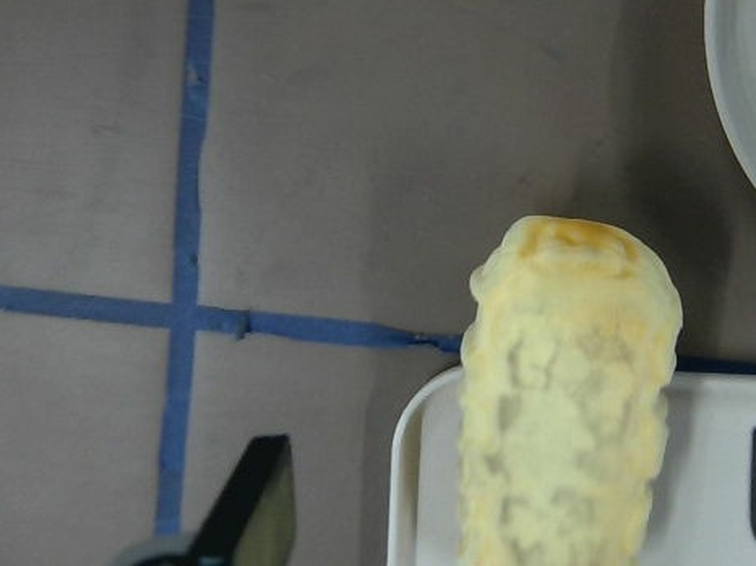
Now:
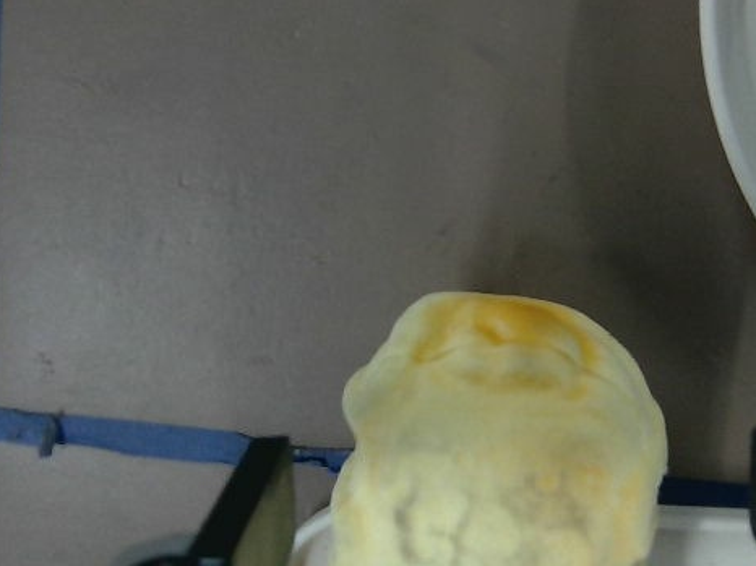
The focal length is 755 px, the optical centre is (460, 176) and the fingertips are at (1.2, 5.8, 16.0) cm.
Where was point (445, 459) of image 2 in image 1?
[541, 318]
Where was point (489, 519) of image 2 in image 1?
[569, 356]
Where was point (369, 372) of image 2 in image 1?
[489, 264]
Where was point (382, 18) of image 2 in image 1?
[481, 30]
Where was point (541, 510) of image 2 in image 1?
[603, 348]
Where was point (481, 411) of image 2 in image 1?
[564, 286]
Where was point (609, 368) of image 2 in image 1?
[645, 261]
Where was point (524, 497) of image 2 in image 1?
[592, 340]
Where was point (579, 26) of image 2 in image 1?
[619, 36]
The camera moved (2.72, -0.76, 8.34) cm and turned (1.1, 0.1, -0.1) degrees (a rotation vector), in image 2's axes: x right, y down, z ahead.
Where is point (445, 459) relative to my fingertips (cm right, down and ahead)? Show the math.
Match in image 1: (541, 318)
Lens distortion: small
Without the rotation = (541, 318) rotated by (-1.1, -0.1, 0.1) degrees = (540, 333)
Shift in y = 333 - 459 = -126 px
Pixels from centre = 333 - 176 = 157 px
Depth = (focal length * move down - pixels from centre * move ahead) / shift = (755 * (-0.76) - 157 * 8.34) / (-126) = (-573.8 - 1309.38) / (-126) = -1883.18 / (-126) = 14.9 cm
Right of the camera = (x - centre x) * depth / focal length = (445 - 460) * 14.9 / 755 = -0.3 cm
Down from the camera = (y - centre y) * depth / focal length = (459 - 176) * 14.9 / 755 = 5.6 cm
From the fingertips = (right, down, depth) - fingertips = (-0.3, 5.6, 14.9) - (1.2, 5.8, 16.0) = (-1.5, -0.2, -1.1) cm
Is that point where the fingertips would close? yes
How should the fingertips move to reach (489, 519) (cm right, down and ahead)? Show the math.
Match in image 1: (569, 356)
Lens distortion: small
Without the rotation = (569, 356) rotated by (-1.1, -0.1, 0.1) degrees = (568, 372)
Shift in y = 372 - 519 = -147 px
Pixels from centre = 372 - 176 = 196 px
Depth = (focal length * move down - pixels from centre * move ahead) / shift = (755 * (-0.76) - 196 * 8.34) / (-147) = (-573.8 - 1634.64) / (-147) = -2208.44 / (-147) = 15.0 cm
Right of the camera = (x - centre x) * depth / focal length = (489 - 460) * 15.0 / 755 = 0.6 cm
Down from the camera = (y - centre y) * depth / focal length = (519 - 176) * 15.0 / 755 = 6.8 cm
From the fingertips = (right, down, depth) - fingertips = (0.6, 6.8, 15.0) - (1.2, 5.8, 16.0) = (-0.6, 1.0, -1.0) cm
Is that point where the fingertips would close? yes
